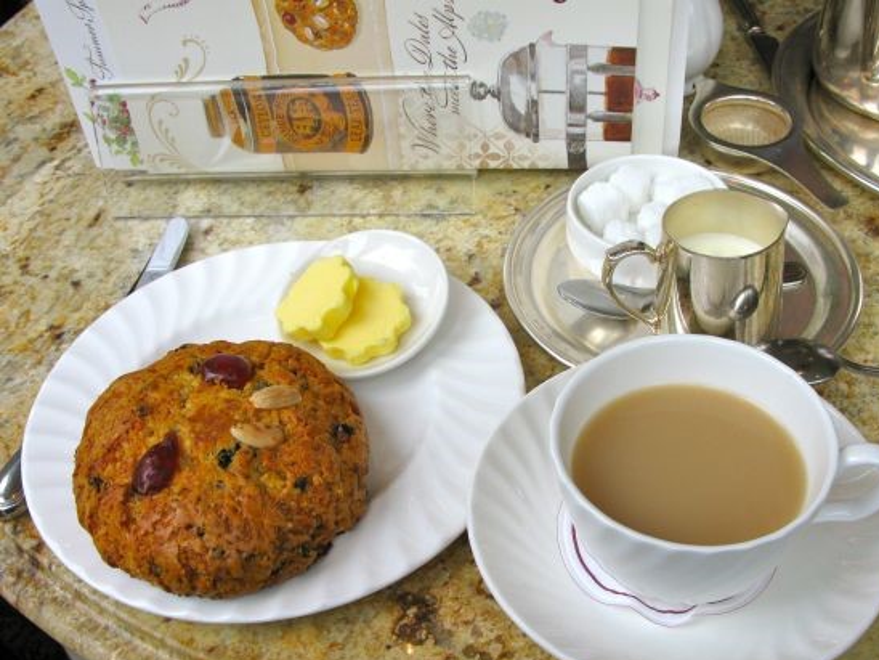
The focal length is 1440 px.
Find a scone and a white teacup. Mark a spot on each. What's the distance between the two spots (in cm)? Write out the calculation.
Scone: at (220, 466), depth ~ 48.3 cm
White teacup: at (749, 384), depth ~ 47.6 cm
Offset across the image ~ 17.8 cm
Depth offset = 48.3 - 47.6 = 0.7 cm
Total distance = sqrt(offset across the image**2 + depth offset**2) = sqrt(17.8**2 + 0.7**2) = 17.8 cm
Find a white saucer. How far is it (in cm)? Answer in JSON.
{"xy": [645, 647], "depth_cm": 45.3}
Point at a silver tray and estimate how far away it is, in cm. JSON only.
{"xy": [600, 334], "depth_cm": 57.4}
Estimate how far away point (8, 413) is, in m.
0.56
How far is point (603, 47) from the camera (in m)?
0.61
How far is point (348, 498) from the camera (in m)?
0.49
